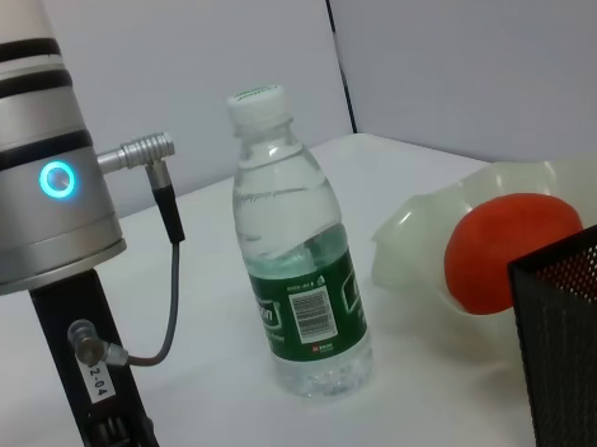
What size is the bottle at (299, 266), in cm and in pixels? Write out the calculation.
Physical span ≈ 17.8 cm
Edges: (253, 90), (333, 395)
Apparent span = √((333 − 253)² + (395 − 90)²) = 315 px
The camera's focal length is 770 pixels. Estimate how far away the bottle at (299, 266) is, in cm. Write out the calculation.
Distance = focal length × physical span / apparent span = 770 × 17.8 / 315 = 43.5 cm
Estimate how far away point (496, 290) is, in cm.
42.8
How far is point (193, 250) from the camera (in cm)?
72.7
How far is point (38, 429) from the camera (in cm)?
49.8
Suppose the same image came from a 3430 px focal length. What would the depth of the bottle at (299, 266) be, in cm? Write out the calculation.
Distance = focal length × physical span / apparent span = 3430 × 17.8 / 315 = 193.8 cm
